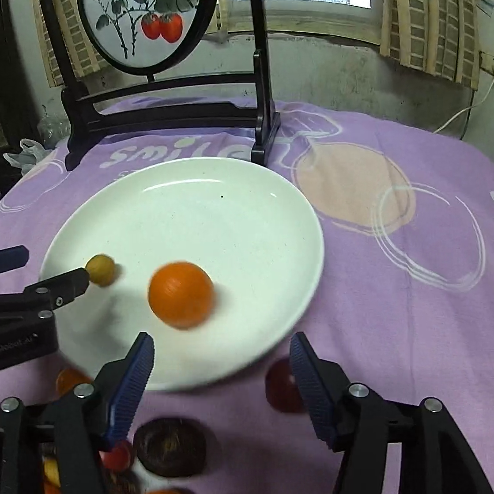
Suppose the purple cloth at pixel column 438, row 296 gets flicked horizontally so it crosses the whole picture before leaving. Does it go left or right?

Left.

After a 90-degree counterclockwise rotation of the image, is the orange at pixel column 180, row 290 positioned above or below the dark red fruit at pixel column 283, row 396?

Below.

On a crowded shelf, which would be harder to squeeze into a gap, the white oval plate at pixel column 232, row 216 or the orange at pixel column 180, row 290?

The white oval plate.

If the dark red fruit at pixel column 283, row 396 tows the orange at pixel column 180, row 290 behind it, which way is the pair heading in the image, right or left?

Right.

